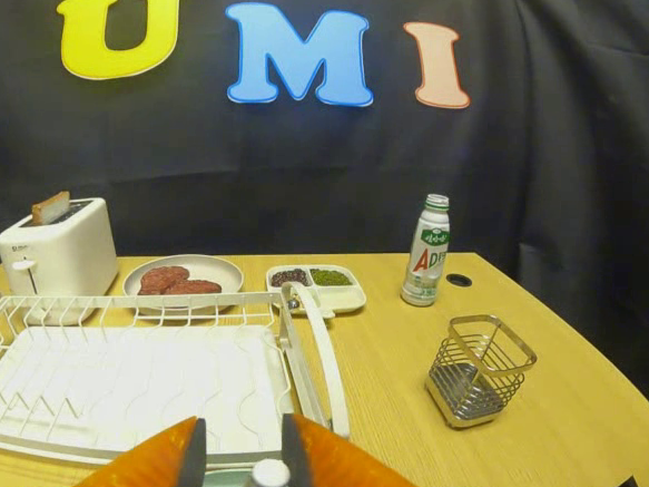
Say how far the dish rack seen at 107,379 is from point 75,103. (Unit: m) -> 0.692 m
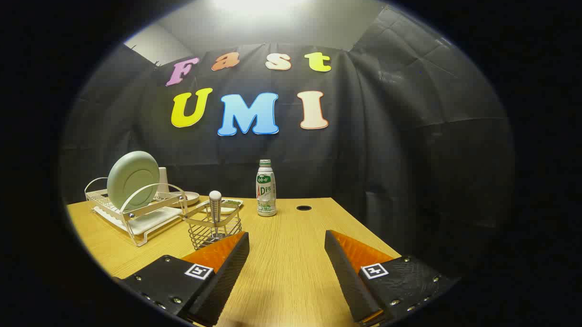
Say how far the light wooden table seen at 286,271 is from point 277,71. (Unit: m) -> 1.146 m
